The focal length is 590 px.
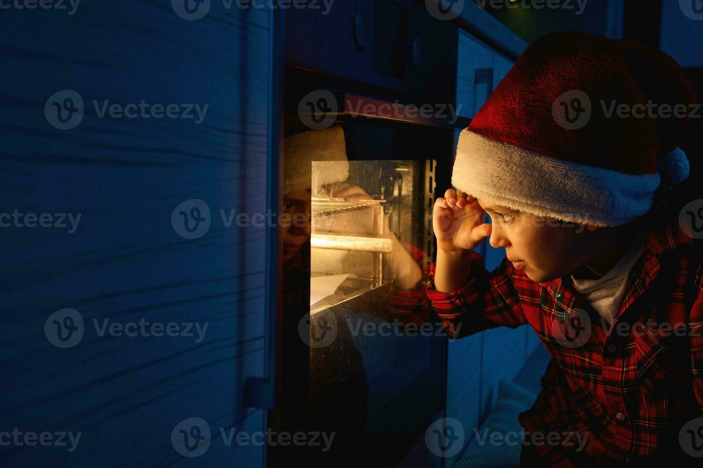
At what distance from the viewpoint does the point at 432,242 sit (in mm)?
1148

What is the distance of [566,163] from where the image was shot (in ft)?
2.28

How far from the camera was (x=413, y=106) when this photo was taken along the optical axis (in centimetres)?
85

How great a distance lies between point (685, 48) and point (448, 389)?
1937 mm

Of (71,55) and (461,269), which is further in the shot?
(461,269)

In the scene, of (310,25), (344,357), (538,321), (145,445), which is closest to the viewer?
(145,445)

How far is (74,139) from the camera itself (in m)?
0.43

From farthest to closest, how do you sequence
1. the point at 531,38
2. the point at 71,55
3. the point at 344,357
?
the point at 531,38, the point at 344,357, the point at 71,55

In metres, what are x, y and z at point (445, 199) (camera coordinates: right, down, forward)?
(0.15, -0.06, 0.95)

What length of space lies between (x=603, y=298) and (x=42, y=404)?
0.79 m

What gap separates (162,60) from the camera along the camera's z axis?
1.68 ft

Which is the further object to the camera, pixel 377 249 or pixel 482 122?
pixel 377 249

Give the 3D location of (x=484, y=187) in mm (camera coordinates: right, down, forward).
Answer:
(167, -58, 735)

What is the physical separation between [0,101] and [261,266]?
13.3 inches

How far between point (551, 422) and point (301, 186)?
686mm

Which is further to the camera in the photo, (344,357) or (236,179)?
(344,357)

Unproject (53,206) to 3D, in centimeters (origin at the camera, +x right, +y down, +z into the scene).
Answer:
(-21, -2, 42)

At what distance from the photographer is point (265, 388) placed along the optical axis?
2.11 ft

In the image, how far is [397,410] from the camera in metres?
1.04

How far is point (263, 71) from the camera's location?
25.2 inches

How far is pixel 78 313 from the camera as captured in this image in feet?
1.47

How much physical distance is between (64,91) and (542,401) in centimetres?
97

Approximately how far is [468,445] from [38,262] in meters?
1.31
